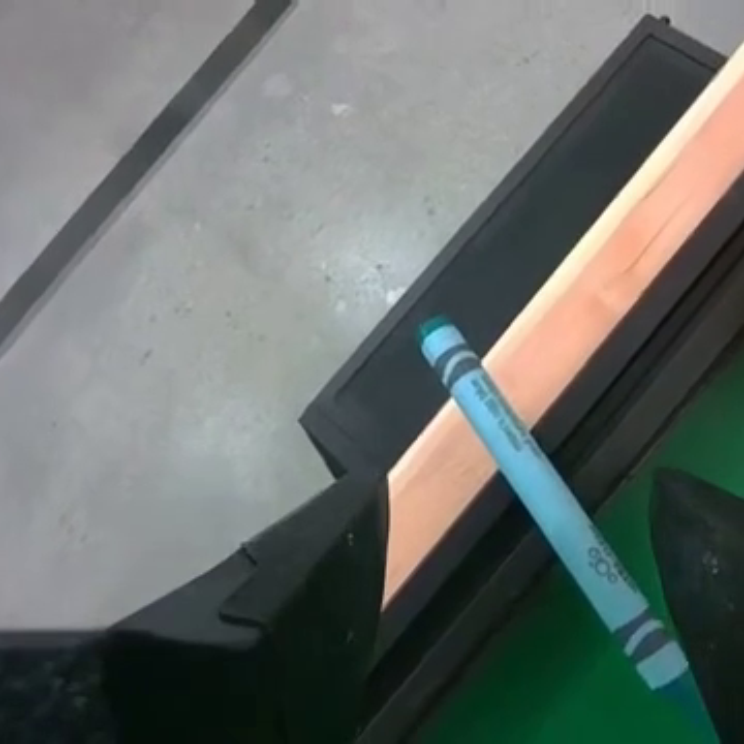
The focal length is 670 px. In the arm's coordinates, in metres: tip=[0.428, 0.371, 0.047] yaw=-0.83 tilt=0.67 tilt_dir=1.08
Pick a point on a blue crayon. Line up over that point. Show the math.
Blue crayon: at (538, 497)
Going straight down, the gripper lands at: (539, 504)
Gap right in the image ≈ 0.000 m
Gap up in the image ≈ 0.001 m
Image right, in the arm's axes = (cos(yaw), sin(yaw)) = (cos(-0.83), sin(-0.83)) = (0.675, -0.738)
Image up, in the arm's axes = (-sin(yaw), cos(yaw)) = (0.738, 0.675)
Move = gap right · image right + gap up · image up = 0.000 · (0.675, -0.738) + 0.001 · (0.738, 0.675) = (0.001, 0.001) m
New position = tip + move = (0.428, 0.371) + (0.001, 0.001) = (0.429, 0.372) m
Distance to move = √(0.001² + 0.001²) = 0.001 m
Already lined up (within 0.02 m)? 0.001 < 0.02, so yes
